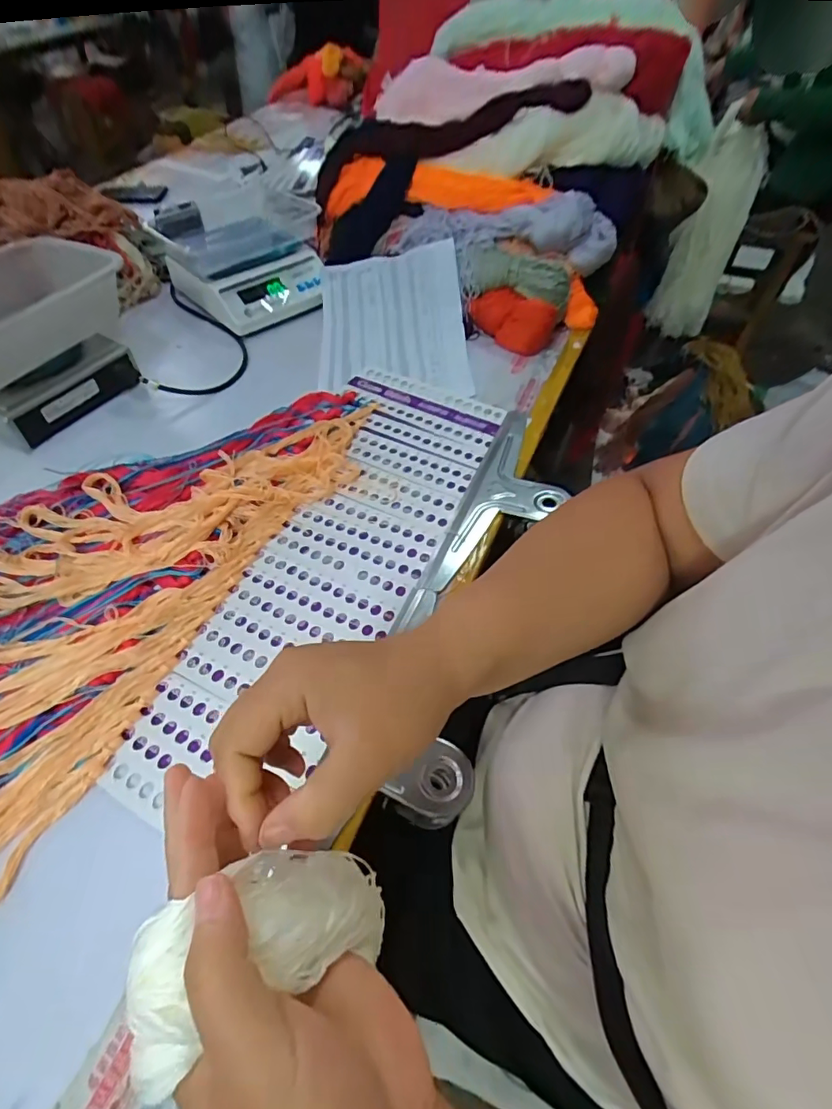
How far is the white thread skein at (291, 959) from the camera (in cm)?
20.0
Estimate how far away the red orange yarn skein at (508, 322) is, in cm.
72.2
